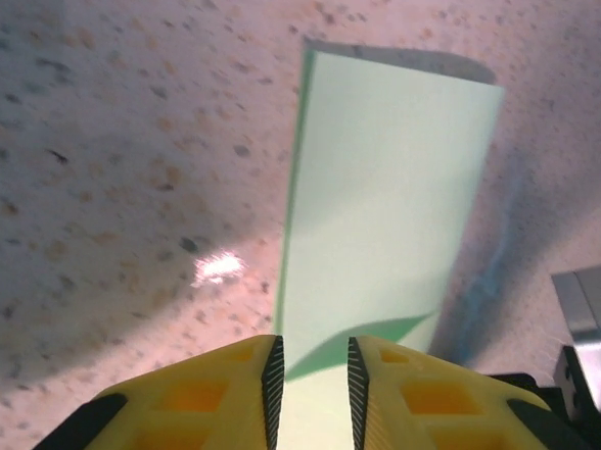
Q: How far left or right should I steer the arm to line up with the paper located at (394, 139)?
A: 2.5 centimeters to the right.
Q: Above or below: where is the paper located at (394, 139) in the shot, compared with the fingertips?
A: Above.
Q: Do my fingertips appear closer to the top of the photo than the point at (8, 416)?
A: Yes.
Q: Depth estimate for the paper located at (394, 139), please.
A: 13.2 centimeters.
